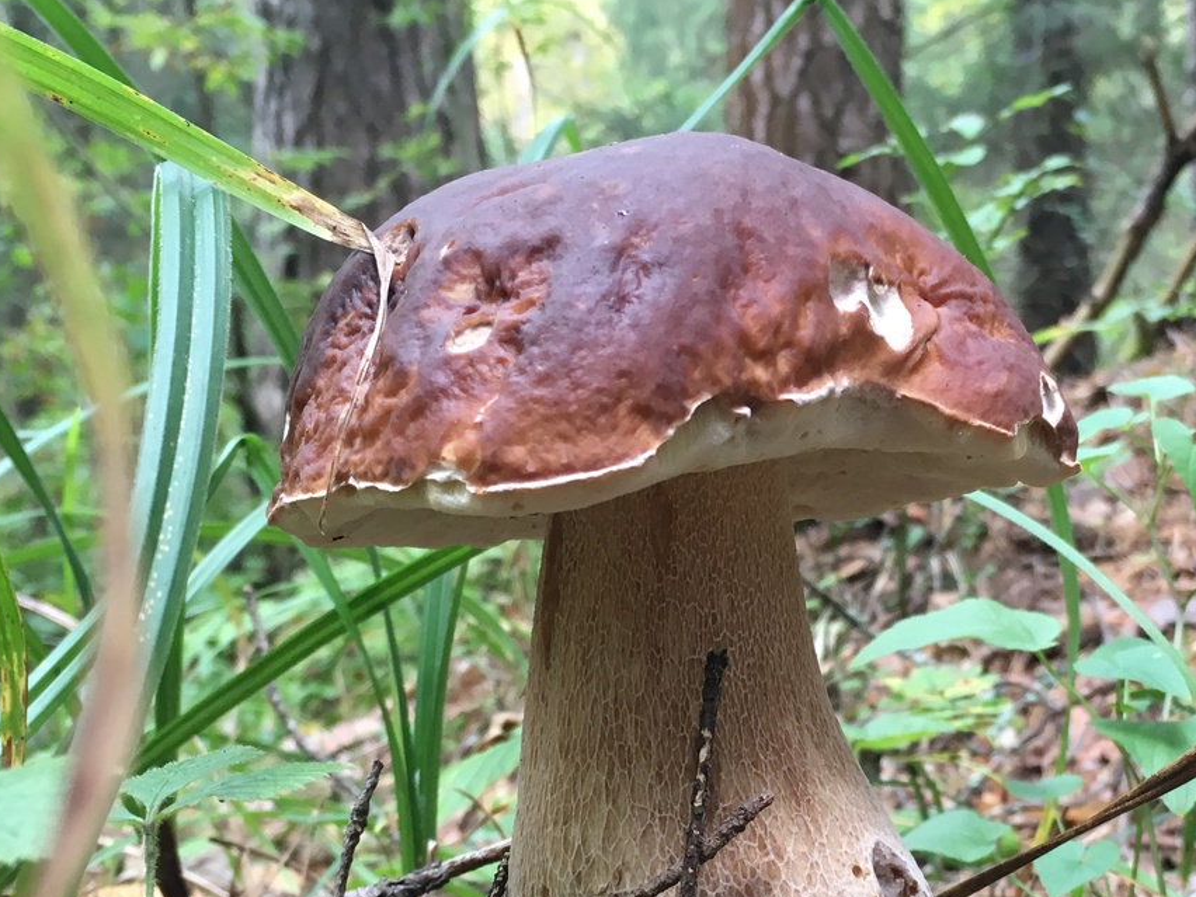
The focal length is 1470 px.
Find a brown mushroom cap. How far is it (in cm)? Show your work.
Location: (656, 354)
Opposite edges: (298, 375), (1026, 334)
Size in pixels = sqrt((1026 - 298)^2 + (375 - 334)^2) = 729 px
Real size: about 10.4 cm
Distance = focal length * real size / size in pixels = 1470 * 10.4 / 729 = 21.0 cm
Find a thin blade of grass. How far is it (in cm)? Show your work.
Location: (181, 395)
Opposite edges: (150, 674), (195, 180)
Size in pixels = sqrt((195 - 150)^2 + (674 - 180)^2) = 496 px
Real size: about 7.4 cm
Distance = focal length * real size / size in pixels = 1470 * 7.4 / 496 = 21.9 cm
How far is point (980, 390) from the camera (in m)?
0.220
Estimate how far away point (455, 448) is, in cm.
20.1
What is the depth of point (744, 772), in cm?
24.9
